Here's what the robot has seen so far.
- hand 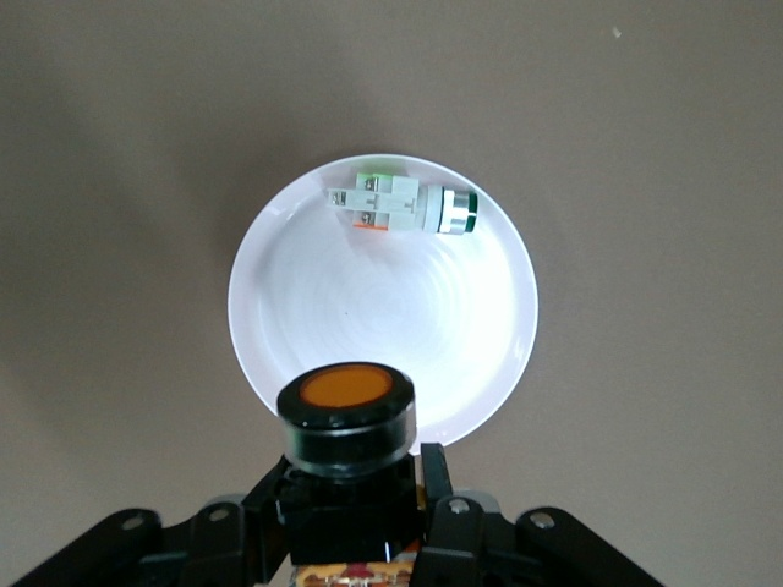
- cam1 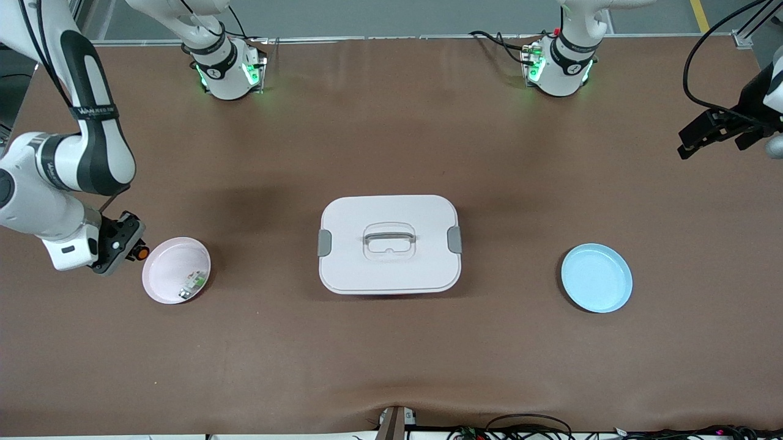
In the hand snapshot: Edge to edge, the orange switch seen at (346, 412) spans 32 mm.
